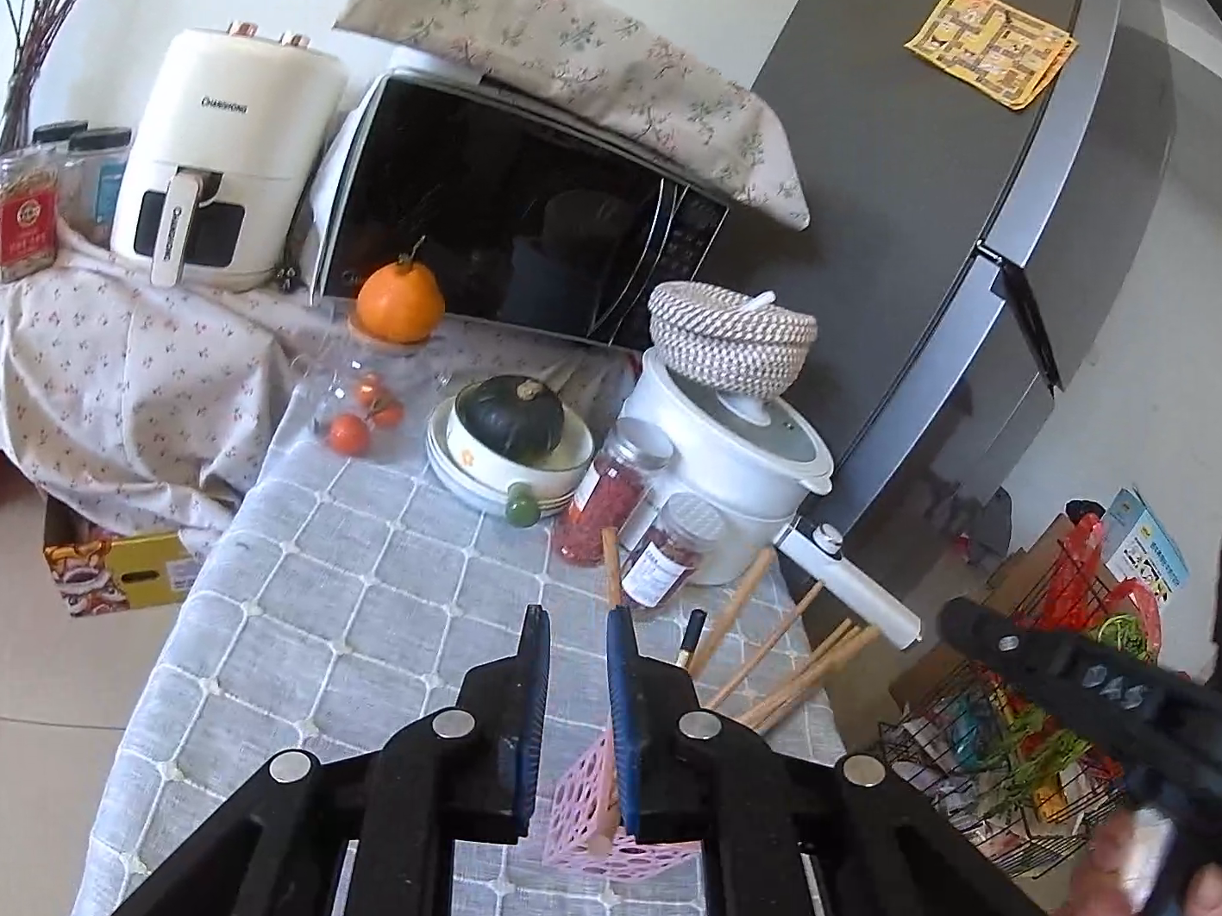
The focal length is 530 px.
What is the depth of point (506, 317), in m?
0.60
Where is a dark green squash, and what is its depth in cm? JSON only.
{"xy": [515, 417], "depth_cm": 50.1}
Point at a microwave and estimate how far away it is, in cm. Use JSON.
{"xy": [543, 222], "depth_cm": 52.9}
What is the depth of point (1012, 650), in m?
0.13
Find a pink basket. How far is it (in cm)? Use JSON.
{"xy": [577, 802], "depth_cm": 27.5}
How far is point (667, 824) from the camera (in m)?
0.07
